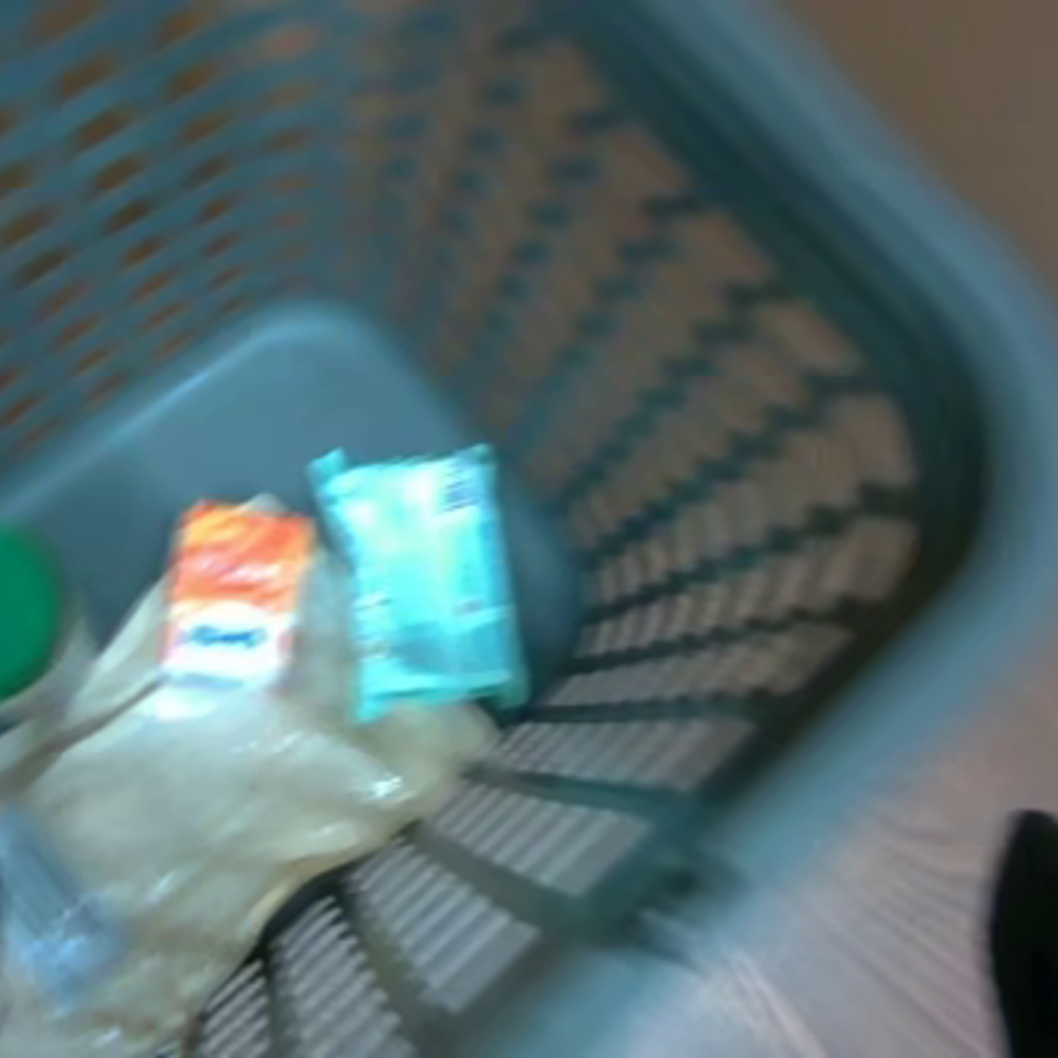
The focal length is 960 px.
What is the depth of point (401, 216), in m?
0.393
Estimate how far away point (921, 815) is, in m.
0.482
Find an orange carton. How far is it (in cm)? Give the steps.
Location: (245, 548)
Endpoints: (225, 684), (250, 509)
Span in the image = √((250 − 225)² + (684 − 509)²) = 177 px
Actual span ≈ 7.6 cm
Depth = focal length × actual span / span in the image = 960 × 7.6 / 177 = 41.2 cm
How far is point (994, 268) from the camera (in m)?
0.229
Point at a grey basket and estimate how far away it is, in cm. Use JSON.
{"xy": [42, 260], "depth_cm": 33.3}
